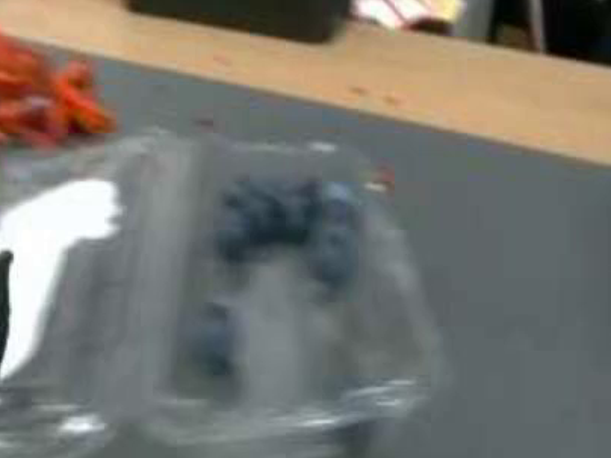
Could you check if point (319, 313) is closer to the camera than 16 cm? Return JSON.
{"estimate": false}
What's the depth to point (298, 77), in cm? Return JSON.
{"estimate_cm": 62.0}
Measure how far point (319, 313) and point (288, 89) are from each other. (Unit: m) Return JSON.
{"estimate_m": 0.280}
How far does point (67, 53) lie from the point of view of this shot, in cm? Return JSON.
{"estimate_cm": 62.8}
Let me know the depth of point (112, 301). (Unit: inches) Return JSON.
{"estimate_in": 11.2}
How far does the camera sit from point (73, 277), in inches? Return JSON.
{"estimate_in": 11.5}
